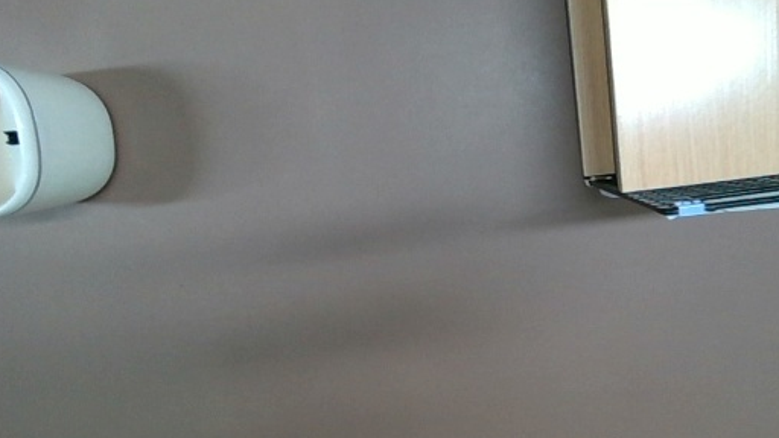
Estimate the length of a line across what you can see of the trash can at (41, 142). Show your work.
Physical size: about 11.8 cm
Endpoints: (41, 73), (41, 209)
Apparent size = 209 - 73 = 136 px
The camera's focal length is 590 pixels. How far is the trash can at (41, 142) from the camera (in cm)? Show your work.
Depth = focal length * physical size / apparent size = 590 * 11.8 / 136 = 51.2 cm
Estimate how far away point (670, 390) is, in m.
0.630
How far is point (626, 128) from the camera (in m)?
0.432
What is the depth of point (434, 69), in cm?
57.9
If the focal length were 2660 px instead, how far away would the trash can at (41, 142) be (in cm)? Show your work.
Depth = focal length * physical size / apparent size = 2660 * 11.8 / 136 = 230.8 cm
